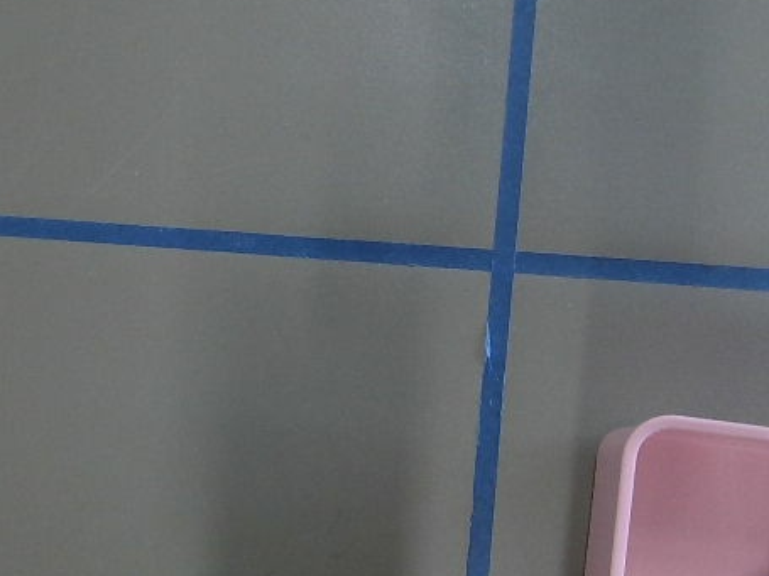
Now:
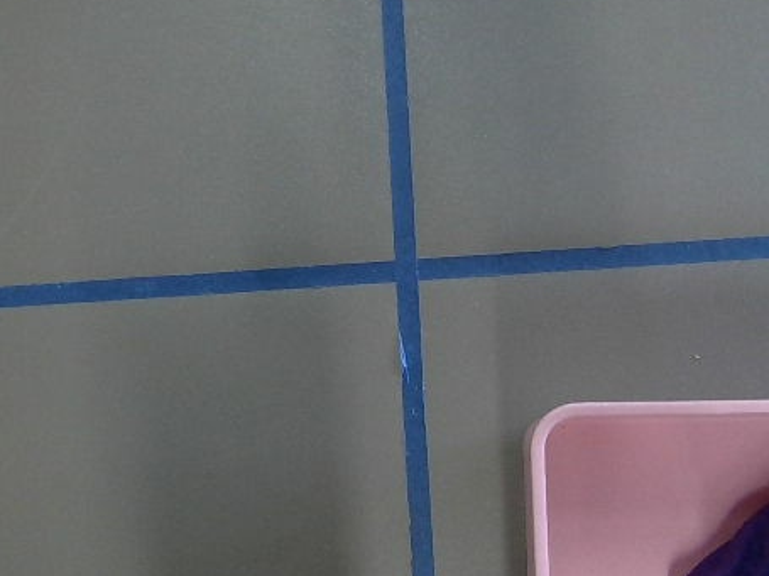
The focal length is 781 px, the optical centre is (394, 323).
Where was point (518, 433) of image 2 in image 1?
[594, 439]
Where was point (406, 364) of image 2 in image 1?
[490, 353]
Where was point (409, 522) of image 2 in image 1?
[471, 512]
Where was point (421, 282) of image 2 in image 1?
[517, 275]
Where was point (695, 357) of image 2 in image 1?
out of view
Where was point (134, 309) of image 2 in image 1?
[230, 263]
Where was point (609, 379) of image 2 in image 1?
[695, 398]
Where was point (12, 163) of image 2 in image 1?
[132, 104]
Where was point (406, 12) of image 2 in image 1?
[539, 2]
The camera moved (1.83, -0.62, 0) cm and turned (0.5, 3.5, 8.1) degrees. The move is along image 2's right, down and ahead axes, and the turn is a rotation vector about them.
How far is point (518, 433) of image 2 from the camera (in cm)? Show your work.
Same point in image 1: (594, 439)
Lens distortion: small
With the camera's turn undone = (594, 439) rotated by (-0.5, -3.5, -8.1) degrees = (559, 419)
Parallax in x = 559 − 518 = 41 px
Pixels from centre = 559 − 394 = 165 px
Depth = (focal length × move right − pixels from centre × move ahead) / parallax = (781 × 1.83 − 165 × 0) / 41 = (1429.23 − 0) / 41 = 1429.23 / 41 = 34.9 cm
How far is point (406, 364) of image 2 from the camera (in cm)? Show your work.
Same point in image 1: (490, 353)
Lens distortion: small
With the camera's turn undone = (490, 353) rotated by (-0.5, -3.5, -8.1) degrees = (446, 349)
Parallax in x = 446 − 406 = 40 px
Pixels from centre = 446 − 394 = 52 px
Depth = (focal length × move right − pixels from centre × move ahead) / parallax = (781 × 1.83 − 52 × 0) / 40 = (1429.23 − 0) / 40 = 1429.23 / 40 = 35.7 cm
